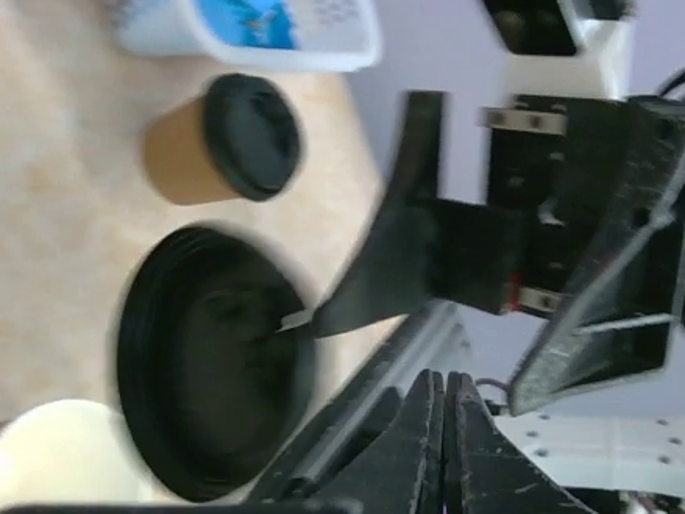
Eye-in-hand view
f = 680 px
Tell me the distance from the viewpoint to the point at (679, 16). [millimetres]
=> From the viewpoint of this photo, the point at (679, 16) is 672 millimetres away.
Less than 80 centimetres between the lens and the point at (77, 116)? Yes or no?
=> Yes
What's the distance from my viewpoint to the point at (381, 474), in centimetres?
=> The estimated depth of the point at (381, 474) from the camera is 8.4 centimetres.
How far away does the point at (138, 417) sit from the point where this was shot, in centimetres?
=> The point at (138, 417) lies at roughly 22.7 centimetres from the camera.
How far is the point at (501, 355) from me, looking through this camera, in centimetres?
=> Looking through the camera, the point at (501, 355) is about 93.0 centimetres away.
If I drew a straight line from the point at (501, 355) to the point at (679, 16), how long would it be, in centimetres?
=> The straight-line distance between the point at (501, 355) and the point at (679, 16) is 48.6 centimetres.
